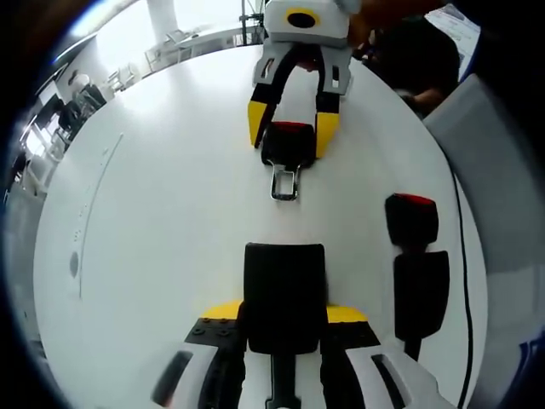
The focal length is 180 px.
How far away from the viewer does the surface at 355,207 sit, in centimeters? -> Approximately 15.6 centimeters.
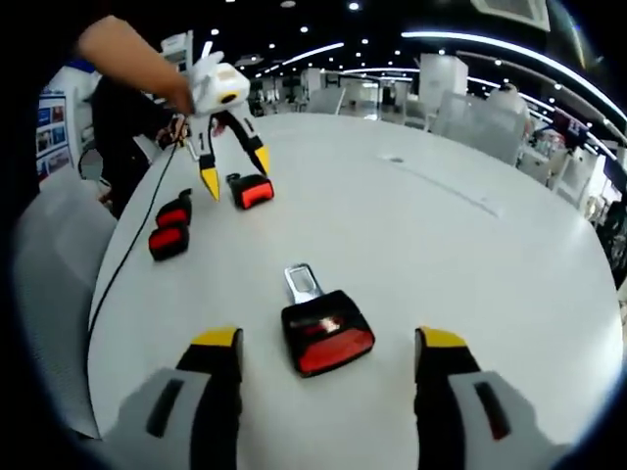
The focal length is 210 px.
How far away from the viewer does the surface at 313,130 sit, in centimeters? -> Approximately 70.4 centimeters.
